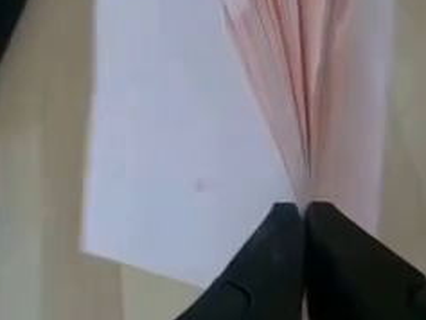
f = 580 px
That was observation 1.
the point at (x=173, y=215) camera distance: 4.9 inches
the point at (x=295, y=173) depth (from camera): 4.4 inches
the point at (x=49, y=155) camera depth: 12.7 inches
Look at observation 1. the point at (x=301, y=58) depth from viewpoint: 4.4 inches
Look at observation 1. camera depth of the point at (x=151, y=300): 10.2 inches
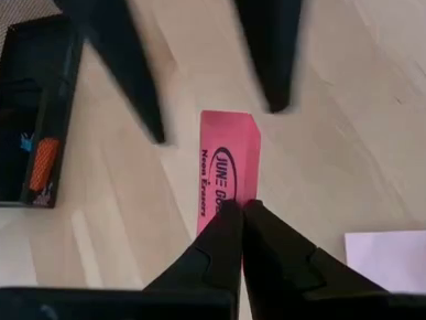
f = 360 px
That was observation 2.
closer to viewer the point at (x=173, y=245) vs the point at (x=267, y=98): The point at (x=267, y=98)
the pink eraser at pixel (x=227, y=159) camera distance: 4.3 inches
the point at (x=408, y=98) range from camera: 9.7 inches
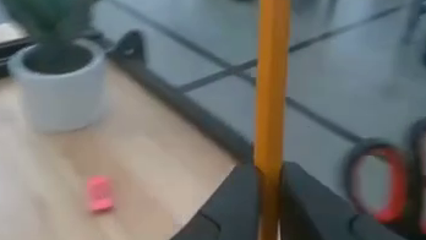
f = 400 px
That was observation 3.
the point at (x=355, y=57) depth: 103.6 inches
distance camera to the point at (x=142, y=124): 19.4 inches
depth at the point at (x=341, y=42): 111.6 inches
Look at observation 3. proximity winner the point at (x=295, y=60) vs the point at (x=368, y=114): The point at (x=368, y=114)
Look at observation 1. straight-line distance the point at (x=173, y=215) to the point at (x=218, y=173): 0.5 inches
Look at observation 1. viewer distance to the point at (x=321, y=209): 4.0 inches
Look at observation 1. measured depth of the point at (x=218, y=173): 4.7 inches
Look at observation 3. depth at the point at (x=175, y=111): 20.3 inches
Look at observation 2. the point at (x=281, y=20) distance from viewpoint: 4.1 inches
